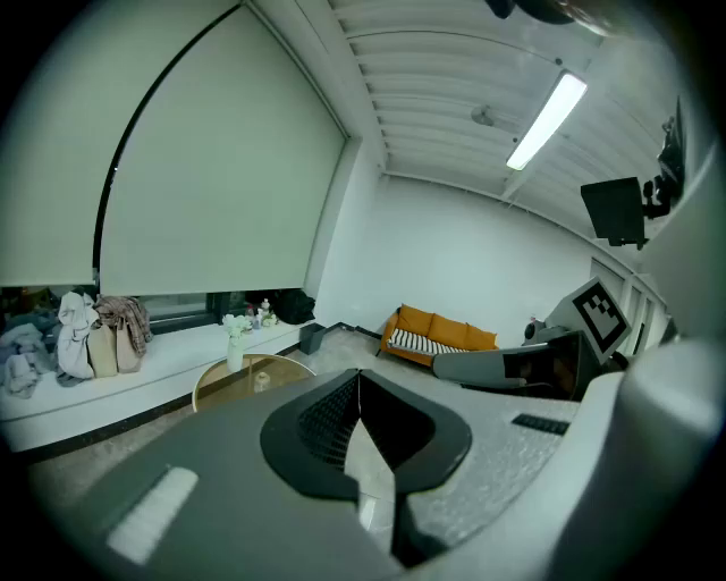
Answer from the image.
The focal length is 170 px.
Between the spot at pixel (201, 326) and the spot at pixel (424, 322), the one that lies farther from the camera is the spot at pixel (424, 322).
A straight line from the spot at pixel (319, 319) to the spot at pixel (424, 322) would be 1.50 m long.
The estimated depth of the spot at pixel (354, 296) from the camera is 2.90 m.
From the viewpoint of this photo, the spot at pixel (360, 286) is 2.86 m away.
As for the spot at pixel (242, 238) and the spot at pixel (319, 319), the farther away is the spot at pixel (319, 319).
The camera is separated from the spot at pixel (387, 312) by 2.77 m.
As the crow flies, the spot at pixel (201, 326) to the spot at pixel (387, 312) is 2.41 m.
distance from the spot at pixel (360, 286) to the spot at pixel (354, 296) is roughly 0.20 m
